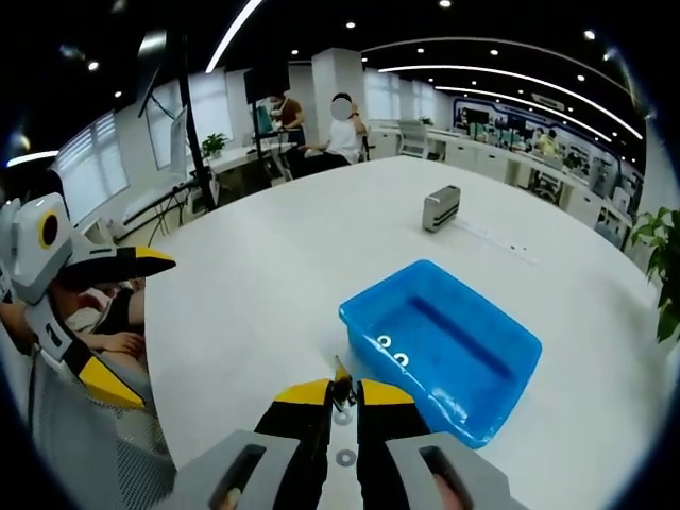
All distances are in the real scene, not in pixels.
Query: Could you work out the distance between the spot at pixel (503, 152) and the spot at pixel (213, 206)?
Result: approximately 255.7 cm
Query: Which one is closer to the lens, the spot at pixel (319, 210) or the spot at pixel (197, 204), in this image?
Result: the spot at pixel (319, 210)
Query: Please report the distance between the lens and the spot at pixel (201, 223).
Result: approximately 51.5 cm
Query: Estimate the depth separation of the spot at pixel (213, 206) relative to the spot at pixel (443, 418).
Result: approximately 61.0 cm
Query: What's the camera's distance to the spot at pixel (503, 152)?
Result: approximately 165.7 cm
